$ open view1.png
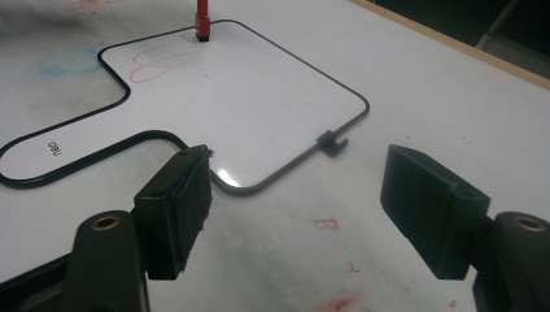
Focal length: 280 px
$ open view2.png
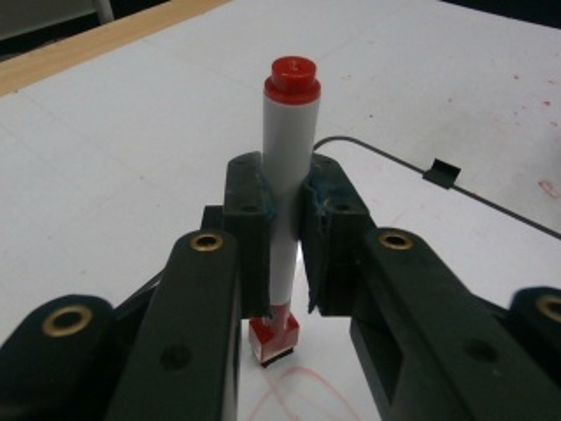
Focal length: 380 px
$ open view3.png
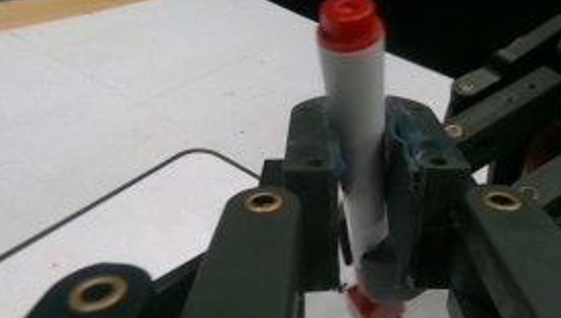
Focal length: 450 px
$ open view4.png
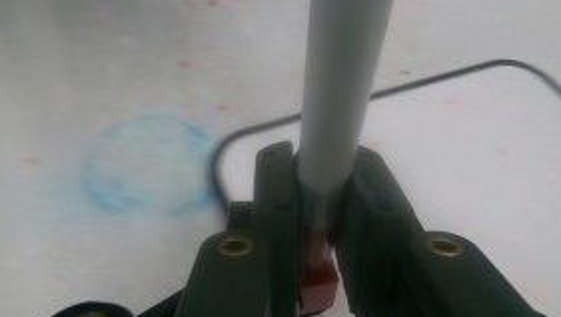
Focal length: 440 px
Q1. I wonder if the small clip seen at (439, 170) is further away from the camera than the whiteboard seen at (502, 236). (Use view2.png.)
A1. Yes.

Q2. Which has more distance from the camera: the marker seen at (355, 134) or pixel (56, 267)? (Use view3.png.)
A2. Pixel (56, 267), by depth.

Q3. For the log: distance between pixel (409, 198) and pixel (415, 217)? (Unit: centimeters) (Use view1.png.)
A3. Looks like 0.6 cm.

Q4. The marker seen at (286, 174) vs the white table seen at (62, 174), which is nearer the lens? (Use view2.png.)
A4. The marker is in front.

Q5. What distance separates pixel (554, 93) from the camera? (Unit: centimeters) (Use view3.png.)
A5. 15.0 cm, roughly.

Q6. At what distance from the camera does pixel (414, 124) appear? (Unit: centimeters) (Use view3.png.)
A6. I'd estimate 9.6 cm.

